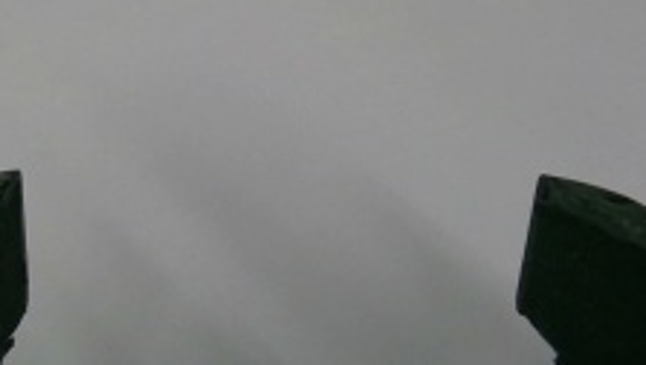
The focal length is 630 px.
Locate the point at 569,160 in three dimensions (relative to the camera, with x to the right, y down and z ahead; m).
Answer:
(0.070, -0.007, 0.197)

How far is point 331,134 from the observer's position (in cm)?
18.9

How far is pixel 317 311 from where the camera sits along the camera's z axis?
6.17 inches

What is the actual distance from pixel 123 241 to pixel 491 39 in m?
0.141

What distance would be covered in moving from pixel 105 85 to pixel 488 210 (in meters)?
0.117

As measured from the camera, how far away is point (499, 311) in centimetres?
16.5

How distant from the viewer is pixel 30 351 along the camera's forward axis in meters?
0.138

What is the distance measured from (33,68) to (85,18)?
1.09 inches

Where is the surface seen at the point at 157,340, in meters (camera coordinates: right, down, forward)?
(-0.039, 0.037, 0.145)

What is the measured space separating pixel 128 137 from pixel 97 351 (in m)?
0.064

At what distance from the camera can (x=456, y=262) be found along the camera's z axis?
0.561 feet

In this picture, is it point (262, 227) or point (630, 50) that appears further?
point (630, 50)

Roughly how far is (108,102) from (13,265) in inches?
4.22

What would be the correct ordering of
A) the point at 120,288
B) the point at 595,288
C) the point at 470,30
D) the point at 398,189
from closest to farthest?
the point at 595,288
the point at 120,288
the point at 398,189
the point at 470,30

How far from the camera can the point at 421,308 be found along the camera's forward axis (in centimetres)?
16.2

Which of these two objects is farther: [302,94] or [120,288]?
[302,94]

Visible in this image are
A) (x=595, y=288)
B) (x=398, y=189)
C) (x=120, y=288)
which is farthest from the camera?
(x=398, y=189)

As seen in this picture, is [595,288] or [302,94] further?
[302,94]

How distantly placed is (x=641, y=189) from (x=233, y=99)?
0.390 feet

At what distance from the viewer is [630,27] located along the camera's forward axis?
0.779 feet

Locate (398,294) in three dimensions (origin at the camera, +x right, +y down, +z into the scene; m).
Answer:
(0.018, 0.028, 0.163)

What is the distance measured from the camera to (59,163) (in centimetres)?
16.8

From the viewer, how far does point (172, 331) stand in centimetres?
14.7
